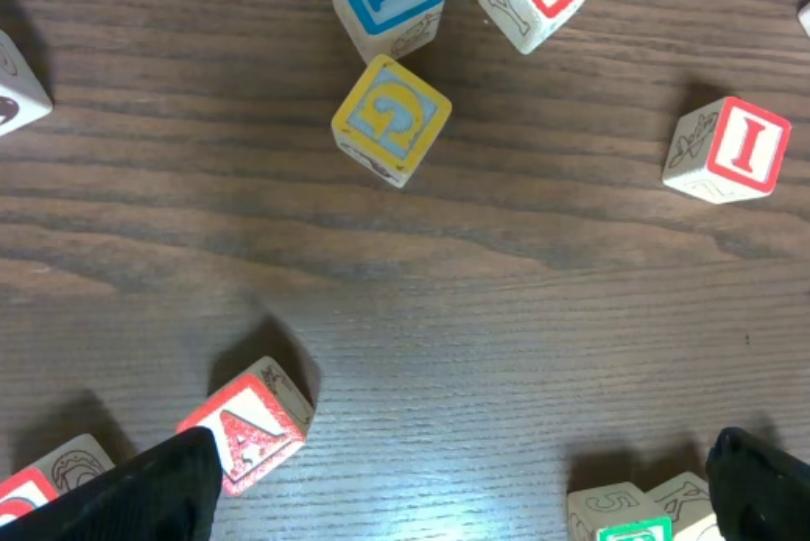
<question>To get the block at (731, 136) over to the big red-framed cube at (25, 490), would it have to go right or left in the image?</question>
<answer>Left</answer>
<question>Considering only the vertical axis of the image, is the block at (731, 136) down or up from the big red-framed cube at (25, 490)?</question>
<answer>Up</answer>
